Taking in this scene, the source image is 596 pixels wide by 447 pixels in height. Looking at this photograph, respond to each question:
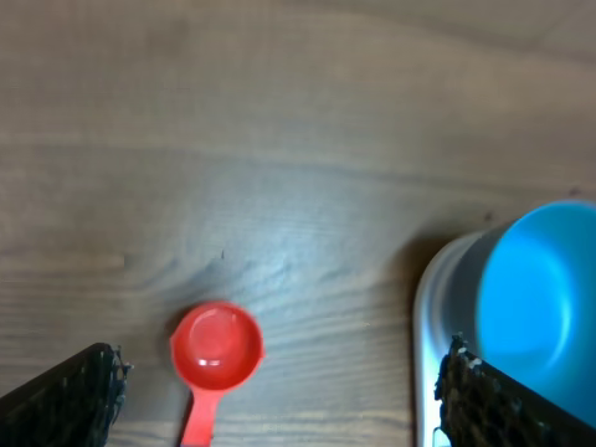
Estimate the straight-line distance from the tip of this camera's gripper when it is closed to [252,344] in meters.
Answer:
0.21

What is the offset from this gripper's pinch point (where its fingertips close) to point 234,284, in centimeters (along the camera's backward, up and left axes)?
(-22.9, -1.5, 4.8)

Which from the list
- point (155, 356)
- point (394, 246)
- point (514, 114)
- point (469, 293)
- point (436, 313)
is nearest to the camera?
point (469, 293)

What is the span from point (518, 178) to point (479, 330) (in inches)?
8.80

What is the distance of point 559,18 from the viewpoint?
463 millimetres

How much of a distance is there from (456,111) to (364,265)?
18.7 cm

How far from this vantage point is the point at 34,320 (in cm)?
28.1

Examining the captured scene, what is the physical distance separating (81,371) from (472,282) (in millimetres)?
258

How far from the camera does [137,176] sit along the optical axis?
1.033ft

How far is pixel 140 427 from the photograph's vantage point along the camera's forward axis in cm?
29.0

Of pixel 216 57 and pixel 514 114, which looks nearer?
pixel 216 57

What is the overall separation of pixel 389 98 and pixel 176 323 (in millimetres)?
279

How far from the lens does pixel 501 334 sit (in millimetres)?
340

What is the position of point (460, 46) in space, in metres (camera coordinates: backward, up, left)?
(-0.421, 0.183, -0.167)

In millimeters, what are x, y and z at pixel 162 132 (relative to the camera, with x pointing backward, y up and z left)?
(-325, 74, 111)

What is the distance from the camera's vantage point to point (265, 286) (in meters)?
0.33

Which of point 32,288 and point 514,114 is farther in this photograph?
point 514,114

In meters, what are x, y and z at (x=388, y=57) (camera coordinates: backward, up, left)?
(-0.395, 0.161, -0.087)

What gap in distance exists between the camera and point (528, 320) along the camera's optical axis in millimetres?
348

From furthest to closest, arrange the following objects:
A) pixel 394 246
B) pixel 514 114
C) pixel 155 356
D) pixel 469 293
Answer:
1. pixel 514 114
2. pixel 394 246
3. pixel 155 356
4. pixel 469 293

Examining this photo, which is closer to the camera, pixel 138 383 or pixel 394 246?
pixel 138 383

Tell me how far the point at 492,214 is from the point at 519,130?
0.10m

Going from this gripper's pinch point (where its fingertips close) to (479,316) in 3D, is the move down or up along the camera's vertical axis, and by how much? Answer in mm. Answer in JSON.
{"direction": "down", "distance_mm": 25}

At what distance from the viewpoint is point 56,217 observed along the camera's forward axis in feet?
0.97

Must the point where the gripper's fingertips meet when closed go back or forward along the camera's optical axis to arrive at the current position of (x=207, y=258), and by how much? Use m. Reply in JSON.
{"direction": "forward", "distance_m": 0.226}

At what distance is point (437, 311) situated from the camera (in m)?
0.33

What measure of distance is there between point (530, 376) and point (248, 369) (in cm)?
23.5
